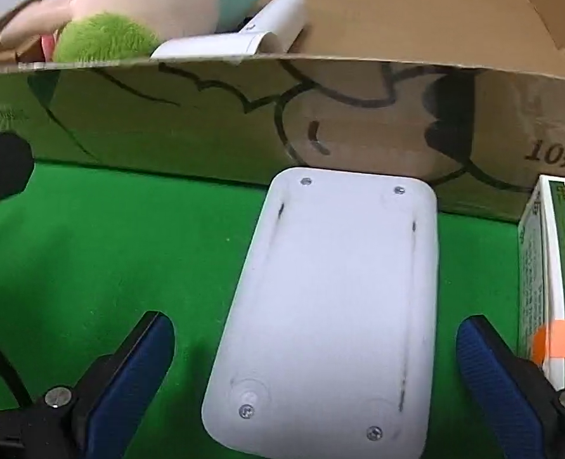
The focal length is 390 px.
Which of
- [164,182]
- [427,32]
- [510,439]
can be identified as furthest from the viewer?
[427,32]

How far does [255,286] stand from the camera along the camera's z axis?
0.446ft

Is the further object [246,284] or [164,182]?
[164,182]

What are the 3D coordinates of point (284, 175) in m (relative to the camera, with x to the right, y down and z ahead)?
(0.001, -0.023, 0.165)

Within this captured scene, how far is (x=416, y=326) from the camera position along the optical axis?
12.1 cm

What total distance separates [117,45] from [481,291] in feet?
0.67

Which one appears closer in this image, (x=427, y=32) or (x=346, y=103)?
(x=346, y=103)

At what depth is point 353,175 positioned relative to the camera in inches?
6.33

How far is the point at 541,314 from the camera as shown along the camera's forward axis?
10.8 centimetres

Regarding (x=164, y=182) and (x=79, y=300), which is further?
(x=164, y=182)

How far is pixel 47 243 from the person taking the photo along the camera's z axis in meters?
0.19

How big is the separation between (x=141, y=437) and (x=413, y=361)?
0.10 metres

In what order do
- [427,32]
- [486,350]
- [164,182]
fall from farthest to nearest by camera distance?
[427,32], [164,182], [486,350]

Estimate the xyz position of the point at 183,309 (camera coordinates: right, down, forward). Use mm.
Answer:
(-42, 34, 160)

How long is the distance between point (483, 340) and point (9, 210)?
0.27m

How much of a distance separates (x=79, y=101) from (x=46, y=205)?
0.246ft

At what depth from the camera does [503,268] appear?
150 millimetres

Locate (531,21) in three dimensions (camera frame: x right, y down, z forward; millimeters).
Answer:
(233, -196, 277)

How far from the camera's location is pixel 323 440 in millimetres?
105

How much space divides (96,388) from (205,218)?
117 mm

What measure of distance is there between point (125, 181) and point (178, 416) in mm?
136

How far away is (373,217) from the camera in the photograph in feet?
0.48

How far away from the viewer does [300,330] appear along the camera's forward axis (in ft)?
0.41
